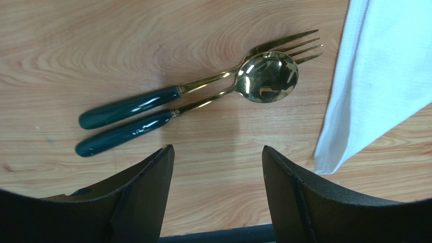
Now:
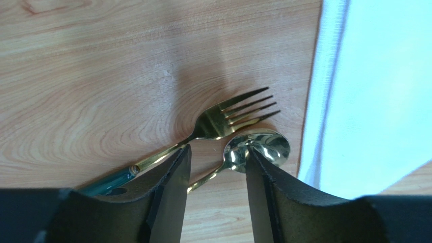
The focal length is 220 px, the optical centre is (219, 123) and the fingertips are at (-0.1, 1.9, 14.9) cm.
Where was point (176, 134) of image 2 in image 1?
[226, 54]
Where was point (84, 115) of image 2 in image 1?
[143, 26]
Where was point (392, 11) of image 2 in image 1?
out of view
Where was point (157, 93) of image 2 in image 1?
[215, 11]
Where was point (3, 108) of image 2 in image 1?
[68, 11]
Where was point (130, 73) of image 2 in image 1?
out of view
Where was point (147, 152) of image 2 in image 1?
[196, 70]
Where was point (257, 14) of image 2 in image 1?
out of view
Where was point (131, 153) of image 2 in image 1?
[180, 69]
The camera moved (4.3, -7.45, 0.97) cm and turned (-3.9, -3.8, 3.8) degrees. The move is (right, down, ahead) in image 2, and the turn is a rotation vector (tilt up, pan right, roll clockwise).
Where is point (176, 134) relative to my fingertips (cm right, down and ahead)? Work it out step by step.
Match in image 1: (226, 54)
Lens distortion: small
With the camera's turn undone = (226, 54) rotated by (3.9, 3.8, -3.8) degrees = (236, 36)
Parallax in y = 36 - 134 = -98 px
Pixels from centre = 36 - 123 = -87 px
Depth = (focal length · move down - pixels from centre · move ahead) / parallax = (220 · (-7.45) - (-87) · 0.97) / (-98) = (-1639 - (-84.39)) / (-98) = -1554.61 / (-98) = 15.9 cm
Right of the camera = (x - centre x) · depth / focal length = (176 - 219) · 15.9 / 220 = -3.1 cm
Down from the camera = (y - centre y) · depth / focal length = (134 - 123) · 15.9 / 220 = 0.8 cm
From the fingertips = (right, down, depth) - fingertips = (-3.1, 0.8, 15.9) - (-0.1, 1.9, 14.9) = (-3.0, -1.1, 1.0) cm
Would the fingertips close on that exact spot? maybe
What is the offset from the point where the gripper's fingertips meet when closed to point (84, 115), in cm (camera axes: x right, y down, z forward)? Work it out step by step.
Match in image 1: (143, 26)
Lens distortion: small
With the camera's turn undone = (143, 26) rotated by (3.9, 3.8, -3.8) degrees = (150, 15)
Parallax in y = 15 - 115 = -100 px
Pixels from centre = 15 - 123 = -108 px
Depth = (focal length · move down - pixels from centre · move ahead) / parallax = (220 · (-7.45) - (-108) · 0.97) / (-100) = (-1639 - (-104.76)) / (-100) = -1534.24 / (-100) = 15.3 cm
Right of the camera = (x - centre x) · depth / focal length = (84 - 219) · 15.3 / 220 = -9.4 cm
Down from the camera = (y - centre y) · depth / focal length = (115 - 123) · 15.3 / 220 = -0.6 cm
From the fingertips = (right, down, depth) - fingertips = (-9.4, -0.6, 15.3) - (-0.1, 1.9, 14.9) = (-9.3, -2.5, 0.4) cm
Would the fingertips close on that exact spot? no
